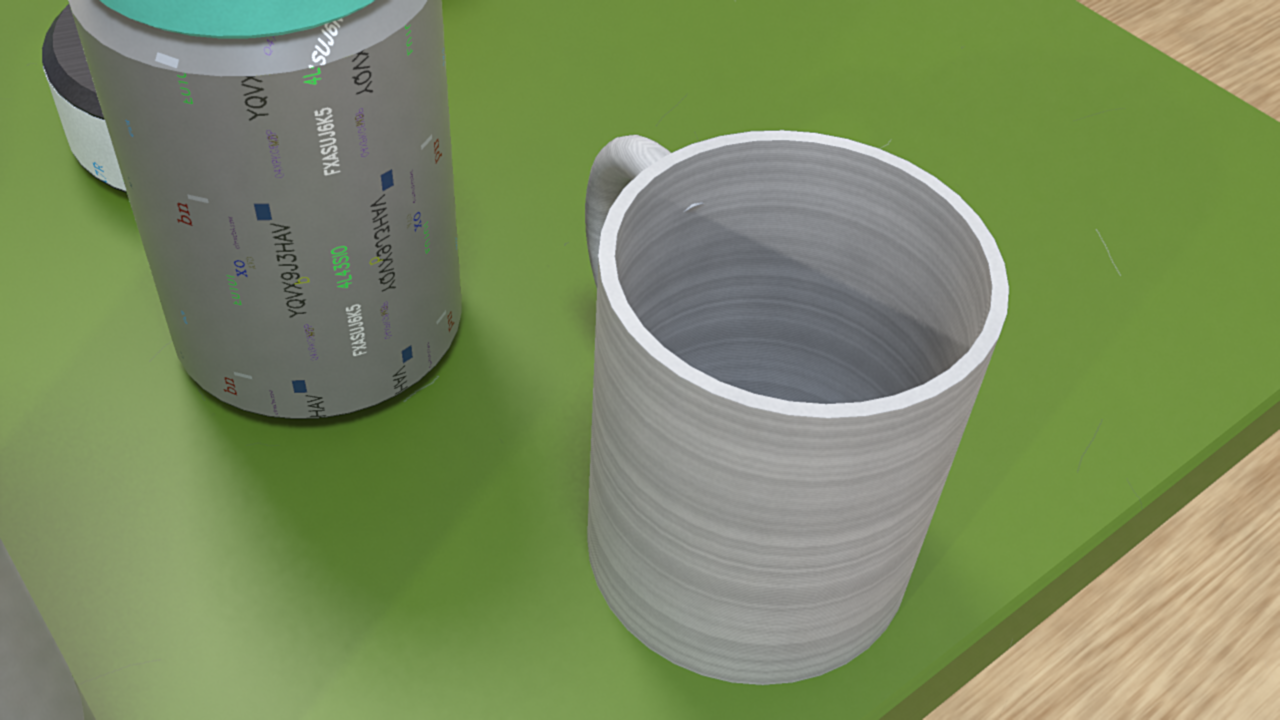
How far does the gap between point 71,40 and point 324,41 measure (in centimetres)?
16.0

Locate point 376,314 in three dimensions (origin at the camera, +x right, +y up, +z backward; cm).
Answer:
(-6.2, 1.1, -31.4)

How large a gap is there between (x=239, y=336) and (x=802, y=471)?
14.4cm

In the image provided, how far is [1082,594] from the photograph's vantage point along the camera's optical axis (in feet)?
4.24

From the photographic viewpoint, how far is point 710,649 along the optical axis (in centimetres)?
28.8

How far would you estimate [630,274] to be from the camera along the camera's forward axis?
27.8 centimetres

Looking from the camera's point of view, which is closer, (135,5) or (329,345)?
(135,5)

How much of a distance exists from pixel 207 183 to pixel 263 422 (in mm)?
81

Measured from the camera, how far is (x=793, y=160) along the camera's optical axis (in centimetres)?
28.0

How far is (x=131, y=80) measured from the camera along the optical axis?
26.2 cm

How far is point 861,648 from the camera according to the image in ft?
0.98

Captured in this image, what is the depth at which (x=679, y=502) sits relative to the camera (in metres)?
0.26

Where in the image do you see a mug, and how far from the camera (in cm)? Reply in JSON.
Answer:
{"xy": [792, 313], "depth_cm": 31.3}

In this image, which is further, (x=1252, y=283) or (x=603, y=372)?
(x=1252, y=283)

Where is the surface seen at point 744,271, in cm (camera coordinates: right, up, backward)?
(2.4, 2.0, -30.4)

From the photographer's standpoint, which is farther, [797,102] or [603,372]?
[797,102]

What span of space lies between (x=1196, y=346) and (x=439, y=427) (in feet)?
0.68

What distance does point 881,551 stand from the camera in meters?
0.27
